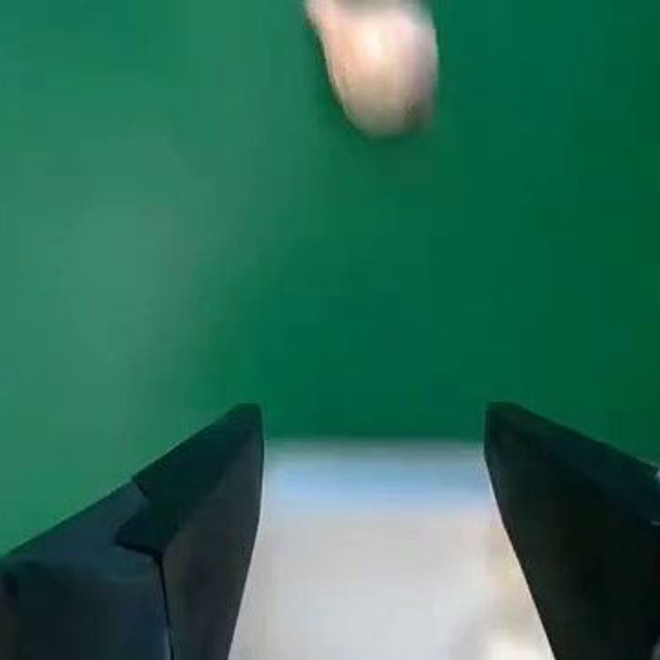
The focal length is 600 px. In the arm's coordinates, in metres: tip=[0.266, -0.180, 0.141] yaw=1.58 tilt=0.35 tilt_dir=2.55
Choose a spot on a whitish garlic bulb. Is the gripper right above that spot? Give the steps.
Whitish garlic bulb: at (376, 33)
Where the gripper would land: (273, 361)
Error right in the image: about 0.033 m
Error up in the image: about 0.122 m
Image right, in the arm's axes = (cos(yaw), sin(yaw)) = (cos(1.58), sin(1.58)) = (-0.009, 1.000)
Image up, in the arm's axes = (-sin(yaw), cos(yaw)) = (-1.000, -0.009)
Move = error right * image right + error up * image up = 0.033 * (-0.009, 1.000) + 0.122 * (-1.000, -0.009) = (-0.122, 0.032) m
New position = tip + move = (0.266, -0.180) + (-0.122, 0.032) = (0.144, -0.148) m
Distance to move = sqrt((-0.122)^2 + 0.032^2) = 0.126 m
Lined up (within 0.02 m)? 0.126 >= 0.02, so no
